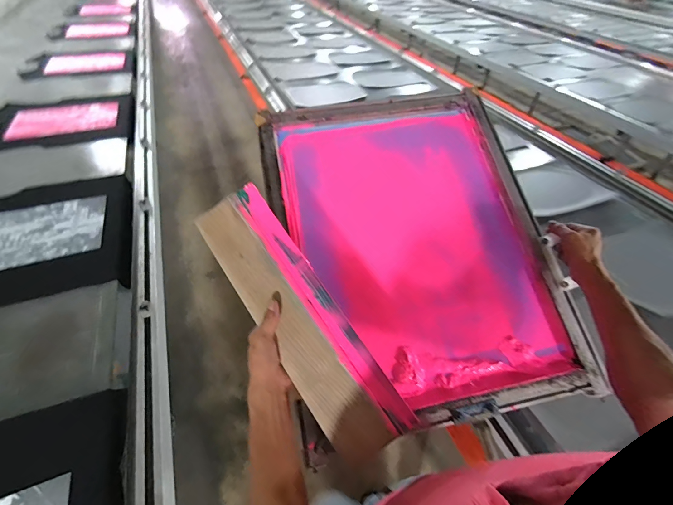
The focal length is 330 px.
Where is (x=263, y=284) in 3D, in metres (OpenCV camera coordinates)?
(-0.116, 0.051, 0.514)

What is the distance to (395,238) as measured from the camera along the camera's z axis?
27.07 inches

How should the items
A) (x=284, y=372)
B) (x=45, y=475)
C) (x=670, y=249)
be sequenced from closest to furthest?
(x=284, y=372)
(x=45, y=475)
(x=670, y=249)

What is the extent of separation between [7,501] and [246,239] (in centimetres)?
66.8

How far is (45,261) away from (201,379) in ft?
2.51

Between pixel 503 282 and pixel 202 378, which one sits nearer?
pixel 503 282

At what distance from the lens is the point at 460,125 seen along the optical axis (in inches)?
30.86

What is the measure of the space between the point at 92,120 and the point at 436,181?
5.750 feet

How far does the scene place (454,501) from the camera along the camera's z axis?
29.8 centimetres

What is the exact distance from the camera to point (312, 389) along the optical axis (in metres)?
0.47

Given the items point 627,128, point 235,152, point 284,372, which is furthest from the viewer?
point 235,152

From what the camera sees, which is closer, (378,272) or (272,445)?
(272,445)

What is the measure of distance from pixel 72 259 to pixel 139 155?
60.3 centimetres

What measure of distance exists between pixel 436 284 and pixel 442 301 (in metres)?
0.04

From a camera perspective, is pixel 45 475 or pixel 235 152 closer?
pixel 45 475

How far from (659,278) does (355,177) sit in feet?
3.54

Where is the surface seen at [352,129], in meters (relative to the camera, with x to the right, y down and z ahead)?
(0.038, -0.290, 0.767)

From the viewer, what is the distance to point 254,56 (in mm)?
2377

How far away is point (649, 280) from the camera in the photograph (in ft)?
3.50

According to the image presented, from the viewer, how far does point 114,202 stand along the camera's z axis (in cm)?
119.0

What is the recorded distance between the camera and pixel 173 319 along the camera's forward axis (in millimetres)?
1581

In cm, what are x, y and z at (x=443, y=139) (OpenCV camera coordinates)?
(25.5, -27.1, 78.0)

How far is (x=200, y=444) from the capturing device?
4.222ft
